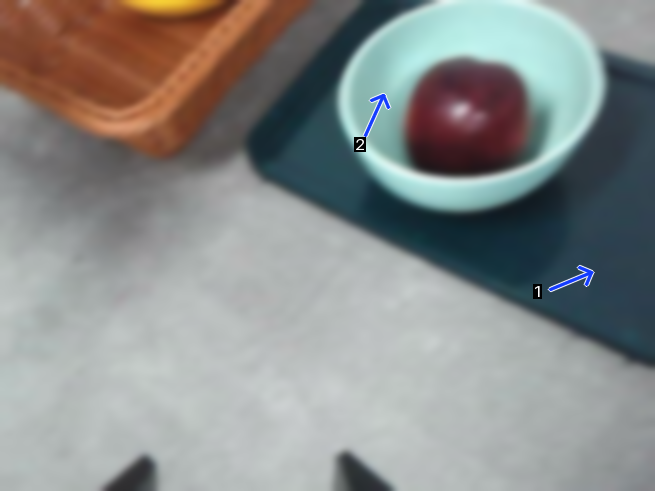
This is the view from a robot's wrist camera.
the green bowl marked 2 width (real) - 12 cm.
